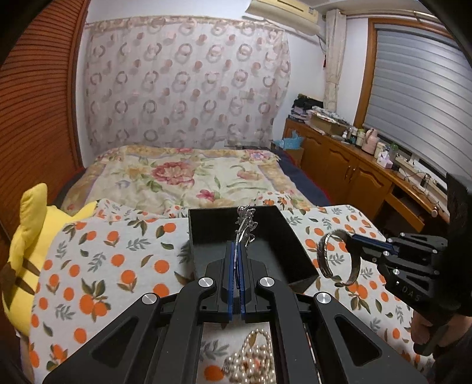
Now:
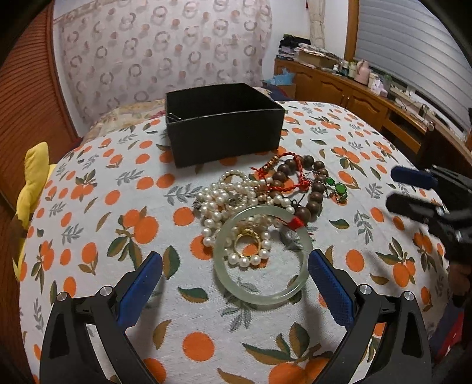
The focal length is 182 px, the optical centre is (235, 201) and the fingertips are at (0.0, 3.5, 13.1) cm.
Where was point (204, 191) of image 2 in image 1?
[233, 356]
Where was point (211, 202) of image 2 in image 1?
[240, 366]
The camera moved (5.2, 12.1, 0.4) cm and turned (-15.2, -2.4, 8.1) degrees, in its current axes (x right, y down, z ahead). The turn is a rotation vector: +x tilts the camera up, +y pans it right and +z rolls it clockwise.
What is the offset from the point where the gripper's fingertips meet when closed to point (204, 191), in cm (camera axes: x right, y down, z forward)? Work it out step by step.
Match in image 1: (233, 356)
Lens distortion: too large to triangulate
Depth: about 16.3 cm
Right of the camera = (x - centre x) * depth / focal length = (204 - 235) * 16.3 / 182 = -2.8 cm
Down from the camera = (y - centre y) * depth / focal length = (191 - 201) * 16.3 / 182 = -0.9 cm
From the fingertips = (right, down, depth) - fingertips = (-2.8, -0.9, 16.3) - (0.0, 3.5, 13.1) = (-2.8, -4.4, 3.2) cm
Between the fingers? no
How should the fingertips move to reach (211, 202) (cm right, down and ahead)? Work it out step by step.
Match in image 1: (240, 366)
Lens distortion: too large to triangulate
Depth: about 14.4 cm
Right of the camera = (x - centre x) * depth / focal length = (211 - 235) * 14.4 / 182 = -1.9 cm
Down from the camera = (y - centre y) * depth / focal length = (202 - 201) * 14.4 / 182 = 0.1 cm
From the fingertips = (right, down, depth) - fingertips = (-1.9, 0.1, 14.4) - (0.0, 3.5, 13.1) = (-1.9, -3.4, 1.3) cm
Between the fingers? no
